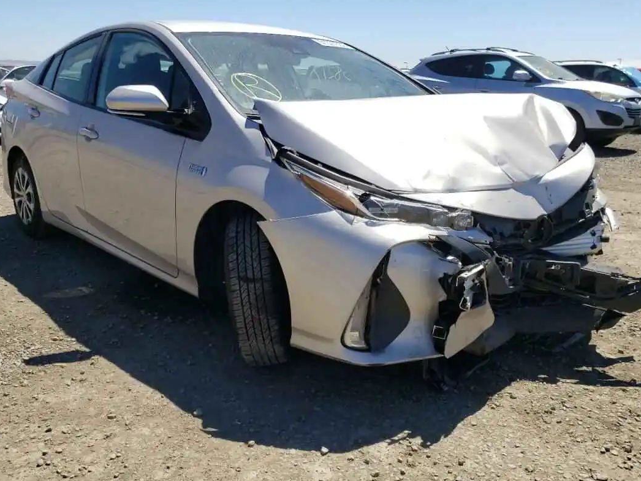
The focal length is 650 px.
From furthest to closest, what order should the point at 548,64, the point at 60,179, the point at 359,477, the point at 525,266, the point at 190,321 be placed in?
the point at 548,64 > the point at 60,179 > the point at 190,321 > the point at 525,266 > the point at 359,477

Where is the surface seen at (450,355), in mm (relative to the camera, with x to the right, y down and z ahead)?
(530, 467, 2653)

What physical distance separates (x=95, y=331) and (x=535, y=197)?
2397 millimetres

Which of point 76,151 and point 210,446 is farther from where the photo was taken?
point 76,151

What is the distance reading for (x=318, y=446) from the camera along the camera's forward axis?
8.29ft

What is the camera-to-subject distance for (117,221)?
3783 millimetres

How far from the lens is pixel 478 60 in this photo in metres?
11.5

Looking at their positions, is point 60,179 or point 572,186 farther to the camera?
point 60,179

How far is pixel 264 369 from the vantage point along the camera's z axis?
10.2 feet

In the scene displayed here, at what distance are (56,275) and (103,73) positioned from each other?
1407mm

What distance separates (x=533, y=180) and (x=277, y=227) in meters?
1.27

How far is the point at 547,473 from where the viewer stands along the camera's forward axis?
7.73 feet

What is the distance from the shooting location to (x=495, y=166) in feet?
10.1

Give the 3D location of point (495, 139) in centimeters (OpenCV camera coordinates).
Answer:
(87, -50, 325)

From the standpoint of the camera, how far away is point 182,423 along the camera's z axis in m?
2.69

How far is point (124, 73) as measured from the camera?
396 cm

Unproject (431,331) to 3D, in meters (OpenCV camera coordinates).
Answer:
(0.45, 0.37, 2.63)

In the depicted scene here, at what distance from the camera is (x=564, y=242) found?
9.91 ft

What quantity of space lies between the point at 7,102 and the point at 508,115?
4053 millimetres

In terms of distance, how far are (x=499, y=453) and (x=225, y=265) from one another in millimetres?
1400

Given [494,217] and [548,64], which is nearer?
[494,217]

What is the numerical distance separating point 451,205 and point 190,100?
1.46m

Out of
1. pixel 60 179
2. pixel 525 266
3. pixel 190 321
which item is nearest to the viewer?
pixel 525 266
